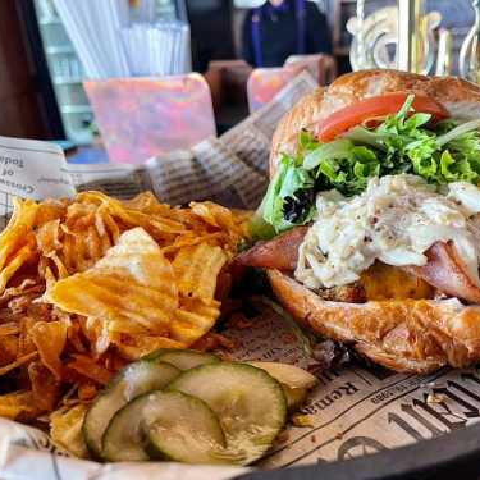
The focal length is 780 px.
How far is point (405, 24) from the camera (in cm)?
43.3
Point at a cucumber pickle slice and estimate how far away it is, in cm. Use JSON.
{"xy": [164, 430], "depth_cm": 26.4}
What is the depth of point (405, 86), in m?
0.351
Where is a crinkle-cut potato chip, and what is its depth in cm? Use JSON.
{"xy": [123, 286], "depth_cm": 33.1}
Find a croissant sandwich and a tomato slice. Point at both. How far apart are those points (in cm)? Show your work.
Croissant sandwich: at (419, 219), depth ≈ 30.6 cm
Tomato slice: at (374, 112), depth ≈ 34.4 cm
Gap across the image ≈ 5.0 cm
Depth gap = 34.4 - 30.6 = 3.8 cm
Distance = √(gap across the image² + depth gap²) = √(5.0² + 3.8²) = 6.3 cm
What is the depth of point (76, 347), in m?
0.326
